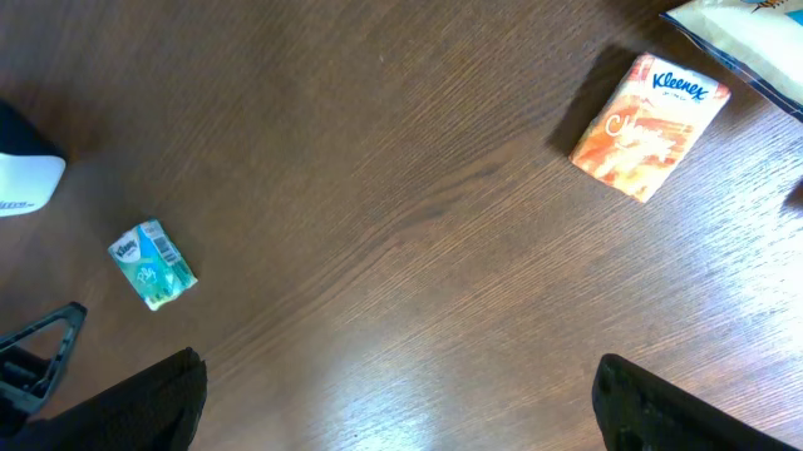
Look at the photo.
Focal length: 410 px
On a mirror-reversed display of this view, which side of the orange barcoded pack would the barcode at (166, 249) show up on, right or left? Right
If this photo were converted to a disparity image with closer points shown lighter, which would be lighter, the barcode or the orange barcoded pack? The orange barcoded pack
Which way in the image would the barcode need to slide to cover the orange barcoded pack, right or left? Right
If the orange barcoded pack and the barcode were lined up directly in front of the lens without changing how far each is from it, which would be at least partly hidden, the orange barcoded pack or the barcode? The barcode
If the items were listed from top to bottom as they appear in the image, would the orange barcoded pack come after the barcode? No
